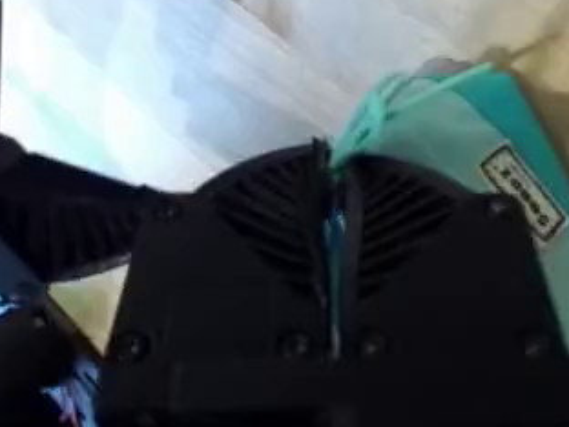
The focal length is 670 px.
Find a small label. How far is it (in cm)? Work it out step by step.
Pixel: (506, 170)
Edges: (492, 152), (556, 234)
Apparent size = √((556 - 492)² + (234 - 152)²) = 104 px
Actual size ≈ 3.6 cm
Distance from the camera = focal length × actual size / apparent size = 670 × 3.6 / 104 = 23.2 cm
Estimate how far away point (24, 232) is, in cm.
23.4
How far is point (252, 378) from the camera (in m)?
0.103
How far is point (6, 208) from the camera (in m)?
0.231
